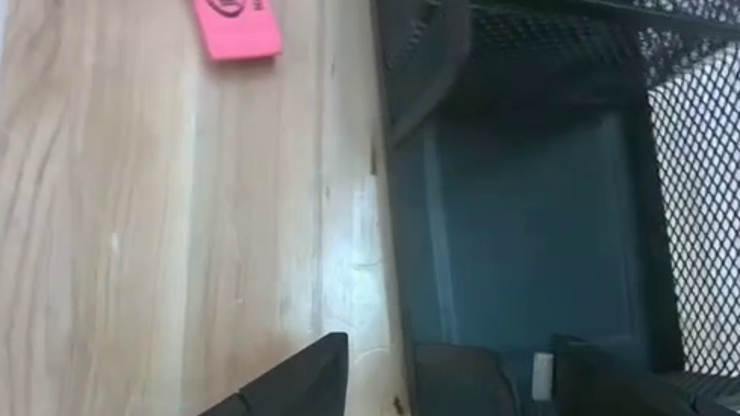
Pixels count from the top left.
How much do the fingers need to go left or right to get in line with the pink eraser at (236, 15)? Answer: left by 5.7 centimeters
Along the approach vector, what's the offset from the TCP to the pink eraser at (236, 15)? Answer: roughly 5.3 centimeters
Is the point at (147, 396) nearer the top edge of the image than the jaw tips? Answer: no
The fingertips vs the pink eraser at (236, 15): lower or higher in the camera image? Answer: lower
